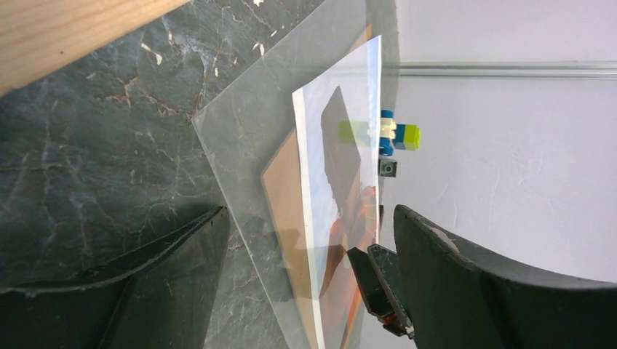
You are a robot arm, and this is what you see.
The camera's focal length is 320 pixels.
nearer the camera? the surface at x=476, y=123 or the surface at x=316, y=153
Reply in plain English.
Closer: the surface at x=316, y=153
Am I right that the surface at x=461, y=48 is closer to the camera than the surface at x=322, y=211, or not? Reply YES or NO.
NO
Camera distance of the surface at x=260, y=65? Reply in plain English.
Close to 17.0 cm.
